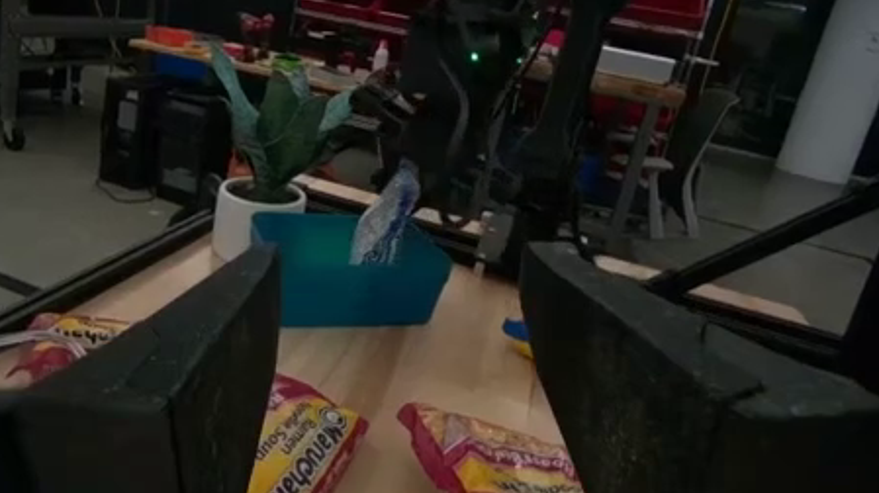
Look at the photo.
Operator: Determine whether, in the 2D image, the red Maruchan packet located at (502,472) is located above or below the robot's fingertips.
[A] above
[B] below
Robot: B
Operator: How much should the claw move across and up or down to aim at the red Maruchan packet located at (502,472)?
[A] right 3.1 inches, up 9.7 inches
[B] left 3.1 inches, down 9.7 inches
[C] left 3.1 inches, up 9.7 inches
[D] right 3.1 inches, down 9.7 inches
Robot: D
